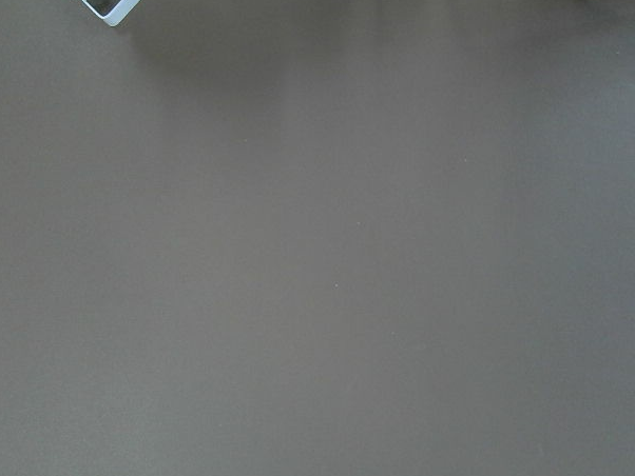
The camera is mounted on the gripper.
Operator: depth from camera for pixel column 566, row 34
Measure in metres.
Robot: 0.335
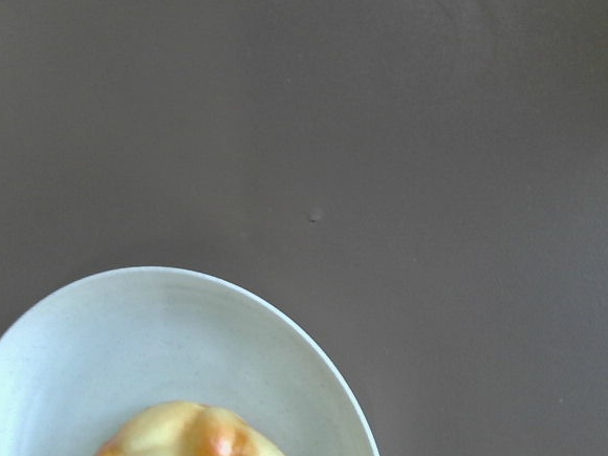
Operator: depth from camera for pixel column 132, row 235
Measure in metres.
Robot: 0.245
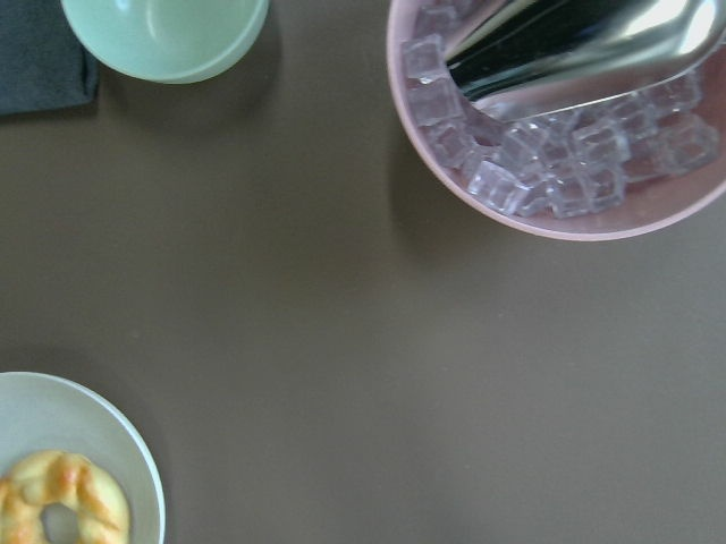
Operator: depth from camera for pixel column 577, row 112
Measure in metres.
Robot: 0.296
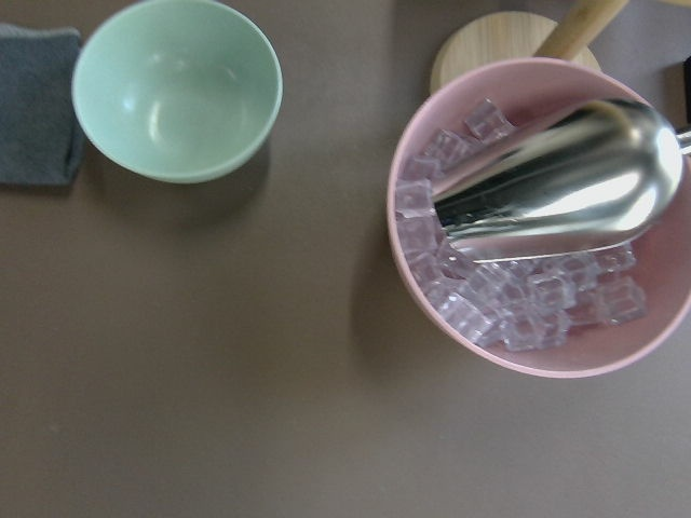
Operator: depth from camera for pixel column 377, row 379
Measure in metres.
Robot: 0.352
